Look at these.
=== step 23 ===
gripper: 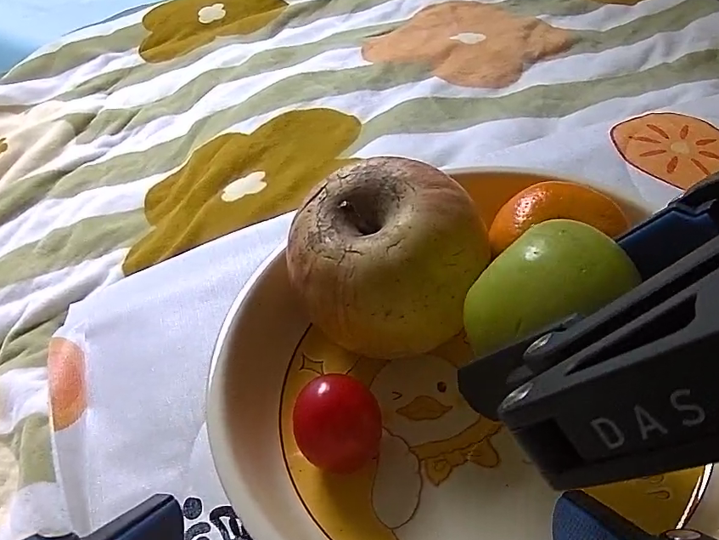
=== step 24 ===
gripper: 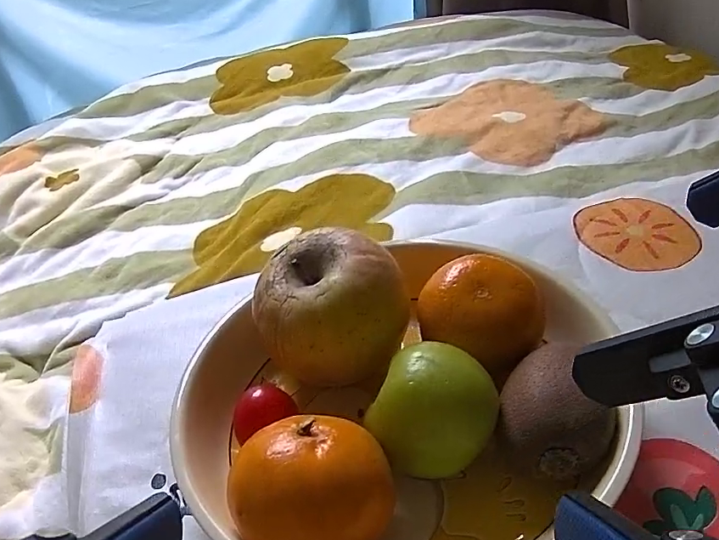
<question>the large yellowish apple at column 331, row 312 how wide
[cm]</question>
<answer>6.7</answer>
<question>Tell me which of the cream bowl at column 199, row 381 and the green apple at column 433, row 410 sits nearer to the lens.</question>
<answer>green apple</answer>
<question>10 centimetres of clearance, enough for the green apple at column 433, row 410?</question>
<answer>yes</answer>
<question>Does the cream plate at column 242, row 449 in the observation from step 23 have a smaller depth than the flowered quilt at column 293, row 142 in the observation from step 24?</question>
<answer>yes</answer>
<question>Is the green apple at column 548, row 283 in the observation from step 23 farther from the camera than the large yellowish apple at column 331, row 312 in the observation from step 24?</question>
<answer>no</answer>
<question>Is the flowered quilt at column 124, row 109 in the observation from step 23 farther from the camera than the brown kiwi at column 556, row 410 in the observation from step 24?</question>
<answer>yes</answer>
